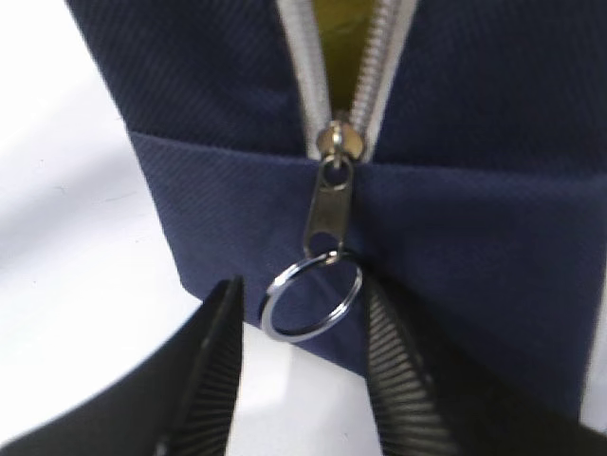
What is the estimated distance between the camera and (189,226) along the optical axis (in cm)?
13.2

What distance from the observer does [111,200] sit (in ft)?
0.782

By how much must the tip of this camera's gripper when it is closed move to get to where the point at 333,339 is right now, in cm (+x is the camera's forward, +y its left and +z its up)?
(2.2, -1.0, -1.4)

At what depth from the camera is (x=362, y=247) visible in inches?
4.40

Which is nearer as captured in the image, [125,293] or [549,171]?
[549,171]

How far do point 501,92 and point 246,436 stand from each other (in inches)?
5.11

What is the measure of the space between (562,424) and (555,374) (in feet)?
0.207

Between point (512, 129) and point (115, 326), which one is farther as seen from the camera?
point (115, 326)

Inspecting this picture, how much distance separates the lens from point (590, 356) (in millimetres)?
117

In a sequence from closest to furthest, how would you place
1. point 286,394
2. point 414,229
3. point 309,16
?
point 309,16, point 414,229, point 286,394

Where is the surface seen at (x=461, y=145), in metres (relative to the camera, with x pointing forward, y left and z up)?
(0.088, -0.029, 0.012)

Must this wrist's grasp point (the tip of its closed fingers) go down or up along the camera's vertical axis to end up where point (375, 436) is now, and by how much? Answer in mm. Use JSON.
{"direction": "down", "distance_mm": 45}

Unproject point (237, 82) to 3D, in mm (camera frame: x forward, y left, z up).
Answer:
(89, 13, 24)

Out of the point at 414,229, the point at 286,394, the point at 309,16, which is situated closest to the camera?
the point at 309,16

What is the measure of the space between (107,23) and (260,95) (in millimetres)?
30

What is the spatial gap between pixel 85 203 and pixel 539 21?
0.226 meters

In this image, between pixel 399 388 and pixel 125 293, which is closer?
pixel 399 388

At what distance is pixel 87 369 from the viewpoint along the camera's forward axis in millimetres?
176

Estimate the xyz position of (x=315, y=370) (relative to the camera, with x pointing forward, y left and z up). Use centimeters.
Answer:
(16.4, -0.3, -5.6)

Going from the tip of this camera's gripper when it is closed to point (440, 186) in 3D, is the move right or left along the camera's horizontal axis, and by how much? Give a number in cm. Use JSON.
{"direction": "right", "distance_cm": 2.8}

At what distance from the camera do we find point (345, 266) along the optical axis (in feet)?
0.387

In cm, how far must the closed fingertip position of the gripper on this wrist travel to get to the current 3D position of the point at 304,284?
1.0

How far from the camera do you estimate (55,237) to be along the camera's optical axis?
227 millimetres

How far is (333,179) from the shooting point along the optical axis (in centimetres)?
9.8

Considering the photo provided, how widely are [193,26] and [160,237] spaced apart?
149mm

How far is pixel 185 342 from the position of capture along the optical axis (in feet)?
0.283
